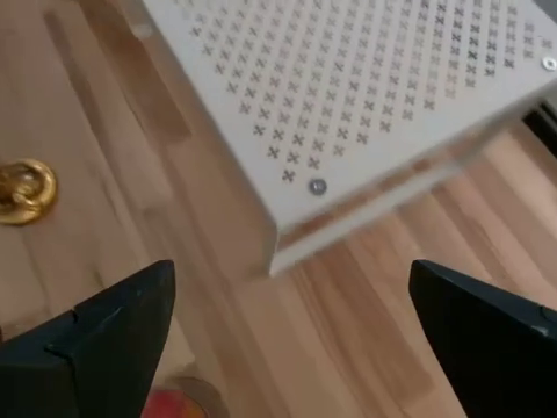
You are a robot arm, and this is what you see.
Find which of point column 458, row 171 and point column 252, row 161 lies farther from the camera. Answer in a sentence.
It would be point column 458, row 171.
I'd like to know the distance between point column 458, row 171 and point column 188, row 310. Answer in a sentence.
It comes to 29.4 centimeters.
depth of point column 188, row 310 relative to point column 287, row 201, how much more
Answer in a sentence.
My estimate is 12.7 centimeters.
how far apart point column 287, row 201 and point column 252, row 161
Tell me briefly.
Just about 2.9 centimeters.
